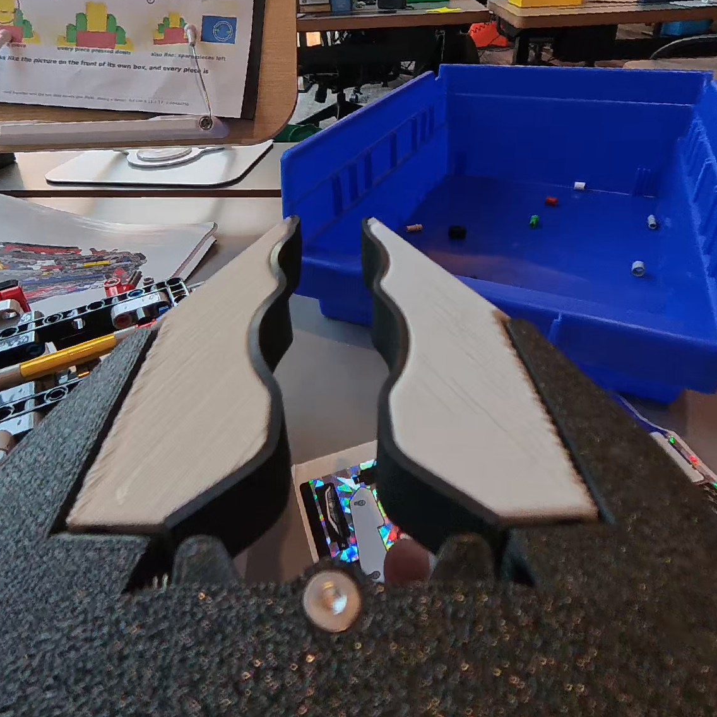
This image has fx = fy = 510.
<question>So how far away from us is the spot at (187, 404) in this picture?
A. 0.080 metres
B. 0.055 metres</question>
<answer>A</answer>
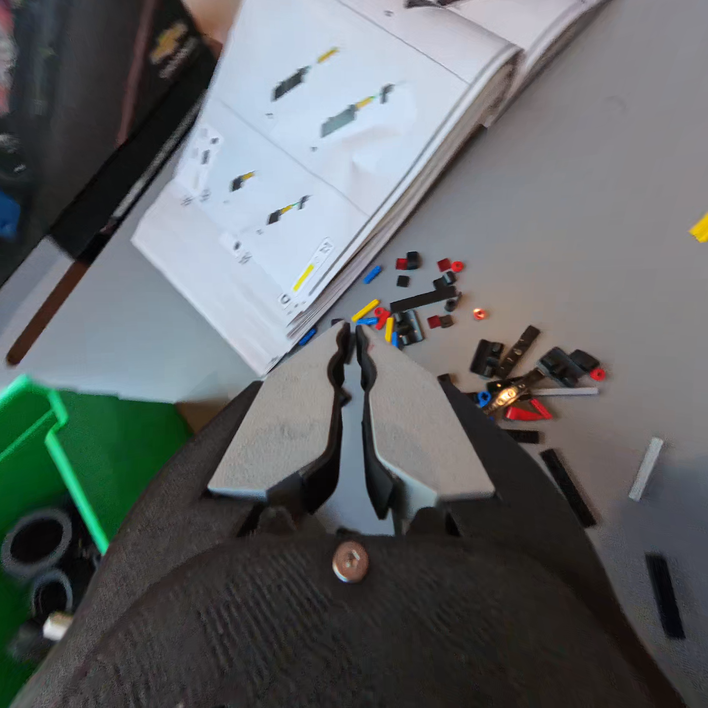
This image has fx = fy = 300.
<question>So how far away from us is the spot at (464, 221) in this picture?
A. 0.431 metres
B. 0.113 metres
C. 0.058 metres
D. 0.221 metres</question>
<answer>D</answer>
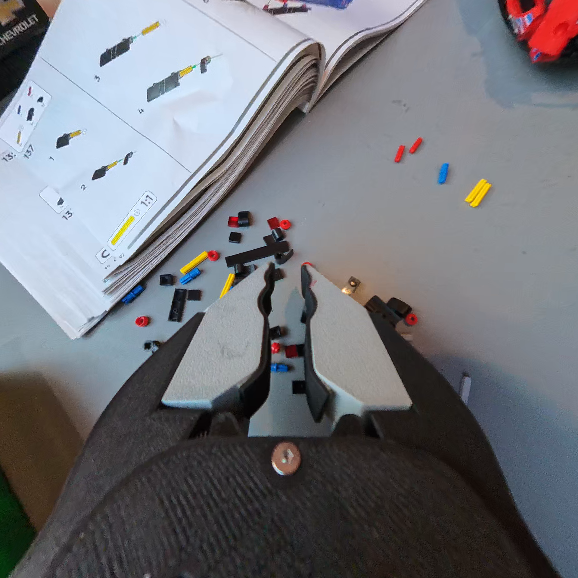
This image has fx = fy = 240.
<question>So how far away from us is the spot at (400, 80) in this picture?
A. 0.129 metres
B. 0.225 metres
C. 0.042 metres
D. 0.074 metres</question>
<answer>B</answer>
